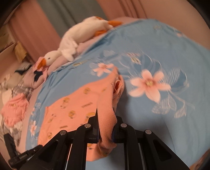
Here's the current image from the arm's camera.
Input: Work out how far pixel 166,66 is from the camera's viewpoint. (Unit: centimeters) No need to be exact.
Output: That's 19 centimeters.
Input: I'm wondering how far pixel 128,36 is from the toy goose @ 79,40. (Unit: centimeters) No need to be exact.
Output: About 40 centimeters.
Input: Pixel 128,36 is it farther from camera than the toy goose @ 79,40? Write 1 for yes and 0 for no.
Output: 0
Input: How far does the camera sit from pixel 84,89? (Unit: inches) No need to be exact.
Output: It's about 11 inches away.
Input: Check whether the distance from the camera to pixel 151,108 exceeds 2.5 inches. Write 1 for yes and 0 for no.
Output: 1
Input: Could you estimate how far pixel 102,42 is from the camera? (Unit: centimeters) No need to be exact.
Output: Pixel 102,42 sits about 50 centimeters away.
